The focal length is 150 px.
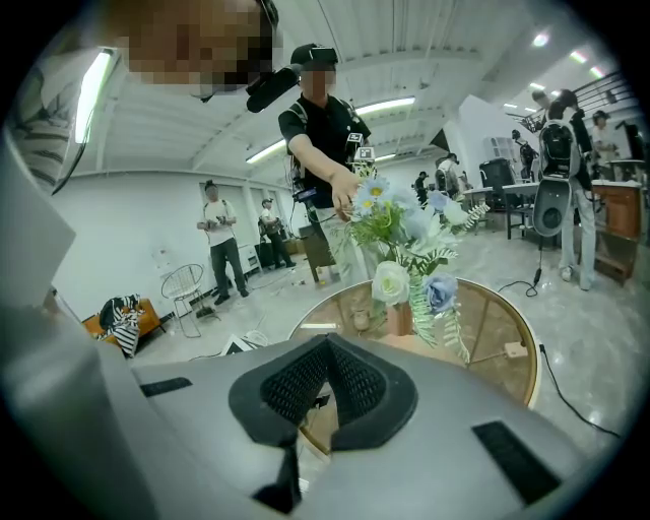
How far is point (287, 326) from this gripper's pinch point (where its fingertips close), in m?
1.24

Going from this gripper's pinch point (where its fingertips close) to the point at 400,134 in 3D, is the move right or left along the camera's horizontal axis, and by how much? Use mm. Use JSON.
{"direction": "right", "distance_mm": 2197}

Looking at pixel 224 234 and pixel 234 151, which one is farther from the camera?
pixel 234 151

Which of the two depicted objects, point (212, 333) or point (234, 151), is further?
point (234, 151)

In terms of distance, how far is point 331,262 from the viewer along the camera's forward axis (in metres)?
1.86

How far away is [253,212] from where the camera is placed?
420.4 centimetres

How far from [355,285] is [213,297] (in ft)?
9.95

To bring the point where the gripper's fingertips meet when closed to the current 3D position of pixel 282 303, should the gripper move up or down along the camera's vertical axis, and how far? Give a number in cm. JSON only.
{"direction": "down", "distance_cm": 43.1}

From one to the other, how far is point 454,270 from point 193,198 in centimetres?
461.4

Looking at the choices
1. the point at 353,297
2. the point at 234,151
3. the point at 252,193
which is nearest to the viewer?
the point at 353,297

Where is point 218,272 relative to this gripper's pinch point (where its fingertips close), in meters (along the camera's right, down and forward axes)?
(-1.670, 0.155, 2.026)

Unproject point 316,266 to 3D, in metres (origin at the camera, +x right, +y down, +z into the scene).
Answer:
(-0.119, 0.090, 1.928)

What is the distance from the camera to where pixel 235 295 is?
7.539 feet

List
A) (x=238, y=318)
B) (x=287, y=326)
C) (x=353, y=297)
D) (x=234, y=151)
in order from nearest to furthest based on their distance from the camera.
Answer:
(x=353, y=297), (x=287, y=326), (x=238, y=318), (x=234, y=151)

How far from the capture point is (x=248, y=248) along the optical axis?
10.957 ft

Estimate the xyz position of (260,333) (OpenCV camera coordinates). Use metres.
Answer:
(-0.542, 0.616, 1.153)

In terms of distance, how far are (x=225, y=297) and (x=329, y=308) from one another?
2376 mm

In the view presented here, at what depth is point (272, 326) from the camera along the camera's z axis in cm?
123.3

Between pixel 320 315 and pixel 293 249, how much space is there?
14.887ft

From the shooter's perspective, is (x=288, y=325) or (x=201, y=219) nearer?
(x=288, y=325)

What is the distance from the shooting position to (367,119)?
8.871 feet

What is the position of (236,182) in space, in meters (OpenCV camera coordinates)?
(-2.509, -2.163, 3.697)

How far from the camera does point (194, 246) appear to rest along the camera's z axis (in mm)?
2627

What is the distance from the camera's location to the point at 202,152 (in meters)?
2.11

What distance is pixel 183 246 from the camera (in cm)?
240.3

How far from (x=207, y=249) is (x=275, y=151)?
2.80 m

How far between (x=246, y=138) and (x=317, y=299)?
3.29 metres
